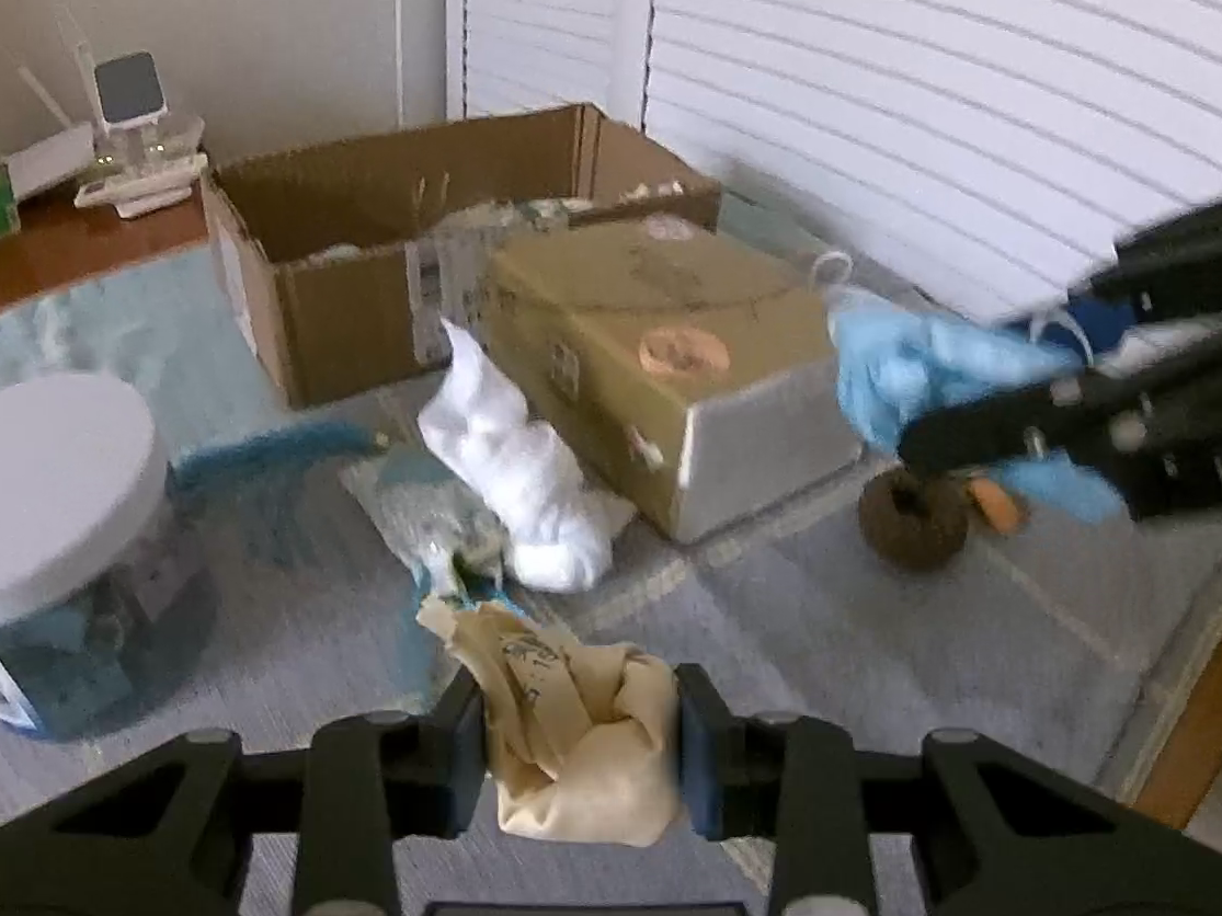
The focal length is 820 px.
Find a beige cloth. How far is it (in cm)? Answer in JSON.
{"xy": [579, 722], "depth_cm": 13.7}
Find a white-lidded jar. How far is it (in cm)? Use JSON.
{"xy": [31, 539], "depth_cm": 17.4}
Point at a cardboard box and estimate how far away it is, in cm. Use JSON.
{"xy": [676, 352], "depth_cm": 26.3}
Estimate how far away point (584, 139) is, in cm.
46.1
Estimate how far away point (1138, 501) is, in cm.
12.1
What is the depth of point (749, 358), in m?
0.263
